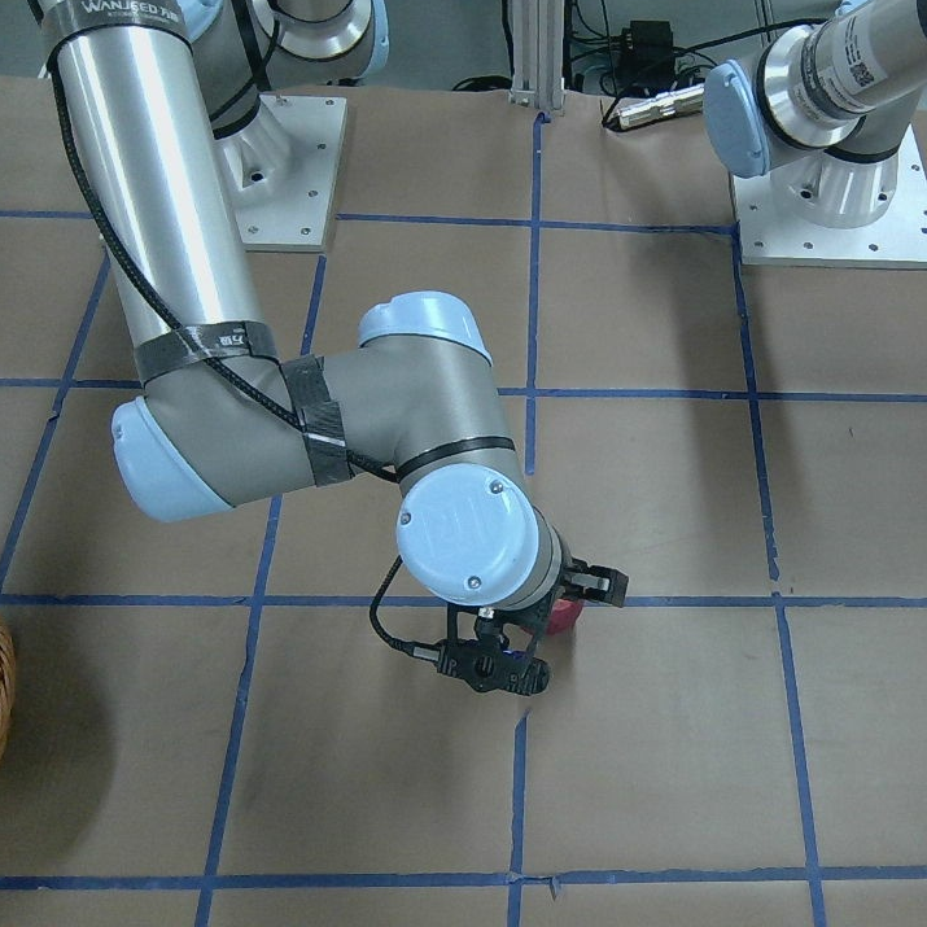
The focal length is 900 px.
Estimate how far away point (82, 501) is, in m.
0.882
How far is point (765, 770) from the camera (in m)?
0.789
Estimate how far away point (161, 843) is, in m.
0.735
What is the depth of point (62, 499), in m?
0.882
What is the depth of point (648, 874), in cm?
74.1
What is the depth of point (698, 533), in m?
0.898
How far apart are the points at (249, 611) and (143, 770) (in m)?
0.155
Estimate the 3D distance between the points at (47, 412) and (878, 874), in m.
0.913
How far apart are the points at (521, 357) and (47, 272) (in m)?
0.554
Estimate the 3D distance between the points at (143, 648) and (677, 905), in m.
0.519
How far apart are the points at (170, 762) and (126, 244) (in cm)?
46.5
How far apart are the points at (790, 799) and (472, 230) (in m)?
0.723
